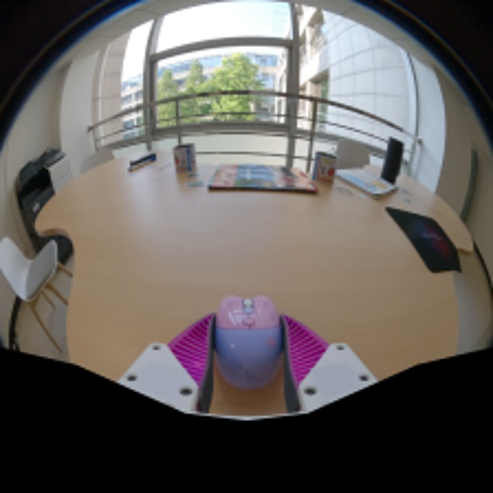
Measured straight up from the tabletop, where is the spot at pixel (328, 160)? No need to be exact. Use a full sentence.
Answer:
The spot at pixel (328, 160) is 7 centimetres above the tabletop.
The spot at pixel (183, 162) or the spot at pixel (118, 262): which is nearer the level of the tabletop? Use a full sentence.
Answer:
The one that's lower is the spot at pixel (118, 262).
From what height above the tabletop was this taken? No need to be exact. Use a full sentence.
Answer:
The lens's height over the tabletop is 19 centimetres.
